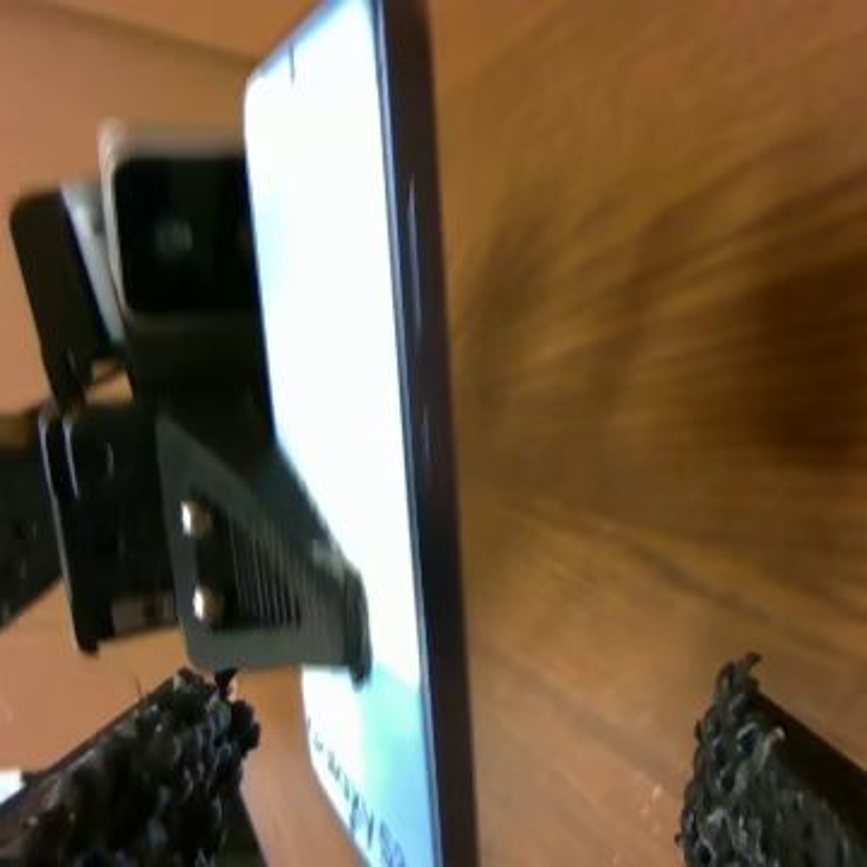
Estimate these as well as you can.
Query: Tell me how far the end effector's fingertips are from the phone located at (340, 92).
[a] 2.1 cm [b] 8.8 cm [c] 4.3 cm
Result: b
